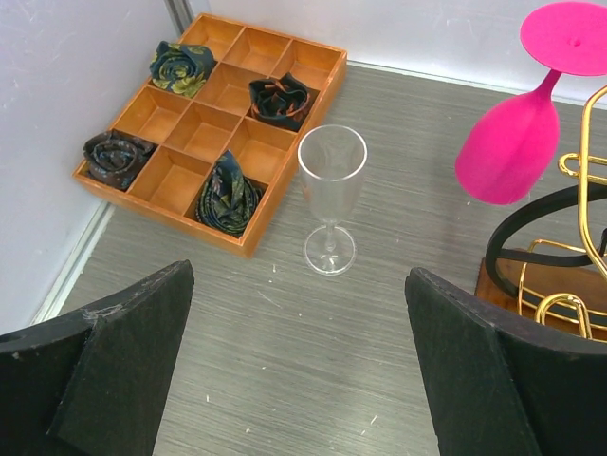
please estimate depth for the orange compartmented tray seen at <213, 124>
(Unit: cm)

56.4cm

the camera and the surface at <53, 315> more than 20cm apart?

yes

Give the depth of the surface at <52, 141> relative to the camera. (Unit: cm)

46.9cm

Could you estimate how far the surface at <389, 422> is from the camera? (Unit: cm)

39.3cm

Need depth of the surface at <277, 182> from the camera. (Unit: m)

0.471m

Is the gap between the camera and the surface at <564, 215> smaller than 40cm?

no

